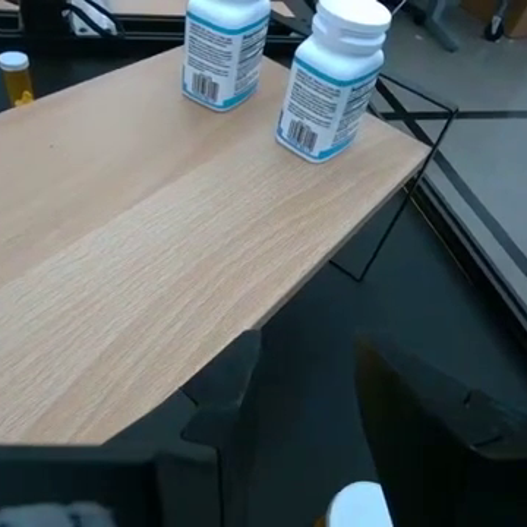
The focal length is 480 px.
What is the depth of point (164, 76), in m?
0.330
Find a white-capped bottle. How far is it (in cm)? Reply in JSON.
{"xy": [338, 56], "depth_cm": 24.8}
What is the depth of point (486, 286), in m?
0.441
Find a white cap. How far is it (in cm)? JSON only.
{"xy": [13, 59], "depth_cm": 46.2}
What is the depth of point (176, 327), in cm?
20.6
